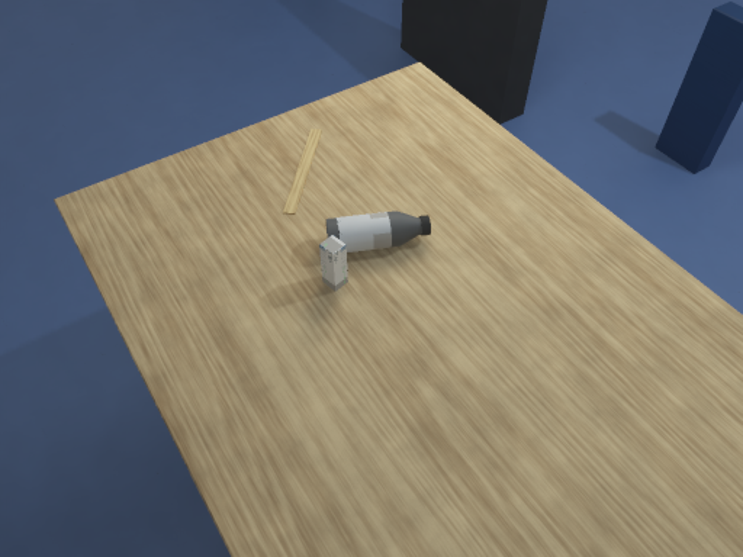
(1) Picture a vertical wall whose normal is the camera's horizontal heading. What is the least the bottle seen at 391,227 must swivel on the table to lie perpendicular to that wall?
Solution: 81°
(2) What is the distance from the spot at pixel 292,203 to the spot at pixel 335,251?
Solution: 204 mm
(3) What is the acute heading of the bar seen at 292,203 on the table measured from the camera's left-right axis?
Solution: 81°
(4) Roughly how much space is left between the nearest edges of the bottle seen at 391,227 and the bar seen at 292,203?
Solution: 72 mm
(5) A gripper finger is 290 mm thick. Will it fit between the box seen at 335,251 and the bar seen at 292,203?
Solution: no
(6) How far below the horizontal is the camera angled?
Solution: 50°
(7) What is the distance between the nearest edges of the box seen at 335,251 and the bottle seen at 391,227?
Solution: 21 mm
